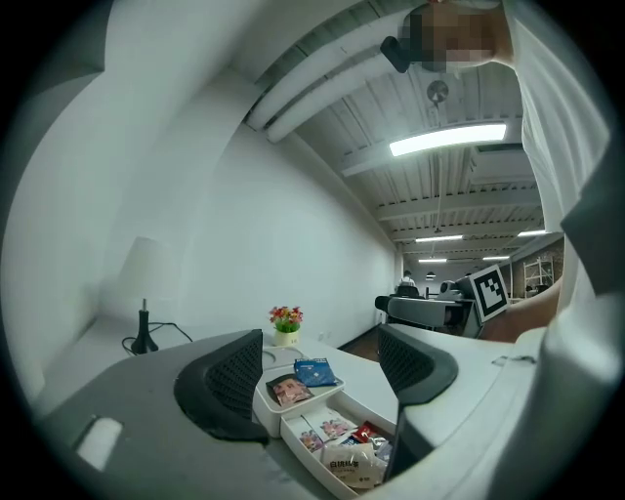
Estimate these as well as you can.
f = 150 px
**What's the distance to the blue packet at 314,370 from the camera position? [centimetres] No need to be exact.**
33

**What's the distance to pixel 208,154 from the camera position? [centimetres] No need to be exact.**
69

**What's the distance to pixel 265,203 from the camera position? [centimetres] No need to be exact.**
121

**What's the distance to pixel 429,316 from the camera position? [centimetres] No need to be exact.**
15

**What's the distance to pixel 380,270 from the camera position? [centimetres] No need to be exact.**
318

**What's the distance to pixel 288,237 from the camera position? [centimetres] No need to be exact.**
138

